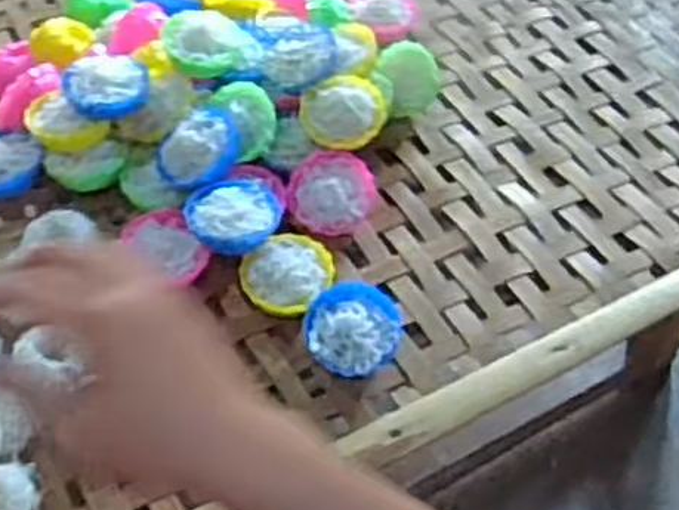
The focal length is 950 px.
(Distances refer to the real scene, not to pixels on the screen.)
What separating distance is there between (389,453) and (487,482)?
35.8cm

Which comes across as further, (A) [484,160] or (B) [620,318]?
(A) [484,160]

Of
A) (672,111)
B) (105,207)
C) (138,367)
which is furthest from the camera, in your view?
(672,111)

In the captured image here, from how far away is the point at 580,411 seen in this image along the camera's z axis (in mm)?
953

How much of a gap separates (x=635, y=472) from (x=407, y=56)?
1.554ft

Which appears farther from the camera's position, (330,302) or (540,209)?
(540,209)

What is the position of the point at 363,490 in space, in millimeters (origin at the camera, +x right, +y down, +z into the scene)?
(10, 97, 402)

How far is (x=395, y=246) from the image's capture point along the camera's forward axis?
0.69 meters

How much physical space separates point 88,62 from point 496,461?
53.2cm

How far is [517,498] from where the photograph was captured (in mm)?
917

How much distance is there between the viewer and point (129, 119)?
0.72 meters

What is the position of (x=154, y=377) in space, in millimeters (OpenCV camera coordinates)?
(-74, 49, 393)

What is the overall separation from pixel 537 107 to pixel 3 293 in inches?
20.38

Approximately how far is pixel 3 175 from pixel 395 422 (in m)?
0.34

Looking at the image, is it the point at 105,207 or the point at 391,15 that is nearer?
the point at 105,207

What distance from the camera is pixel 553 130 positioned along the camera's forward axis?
76.9 centimetres

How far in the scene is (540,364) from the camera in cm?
63.3

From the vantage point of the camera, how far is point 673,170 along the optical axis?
0.74 m

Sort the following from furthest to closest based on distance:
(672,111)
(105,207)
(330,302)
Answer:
(672,111) → (105,207) → (330,302)

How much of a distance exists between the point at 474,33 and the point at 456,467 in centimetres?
40.6

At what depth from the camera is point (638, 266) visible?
0.68 m

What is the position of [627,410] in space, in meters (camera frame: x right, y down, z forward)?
(0.289, 0.155, 0.949)

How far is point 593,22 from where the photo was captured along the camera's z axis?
85.0 cm
